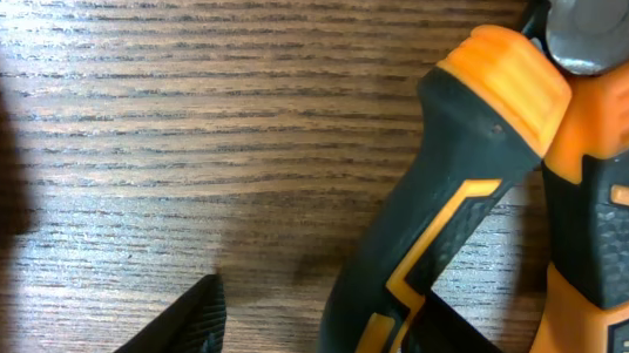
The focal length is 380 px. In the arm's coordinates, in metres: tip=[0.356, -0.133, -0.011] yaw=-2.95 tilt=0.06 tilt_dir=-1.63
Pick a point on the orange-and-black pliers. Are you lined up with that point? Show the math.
Orange-and-black pliers: pixel (562, 93)
Spot straight below the gripper: (311, 291)
Offset right in the image ≈ 0.039 m
Offset up in the image ≈ 0.056 m
Image right, in the arm's axes = (cos(yaw), sin(yaw)) = (cos(-2.95), sin(-2.95)) = (-0.982, -0.190)
Image up, in the arm's axes = (-sin(yaw), cos(yaw)) = (0.190, -0.982)
Move = offset right * image right + offset up * image up = 0.039 * (-0.982, -0.190) + 0.056 * (0.190, -0.982) = (-0.028, -0.062) m
Target = tip + move = (0.356, -0.133) + (-0.028, -0.062) = (0.328, -0.195) m
Distance to move = sqrt((-0.028)^2 + (-0.062)^2) = 0.068 m
Lined up (within 0.02 m)? 0.068 >= 0.02, so no
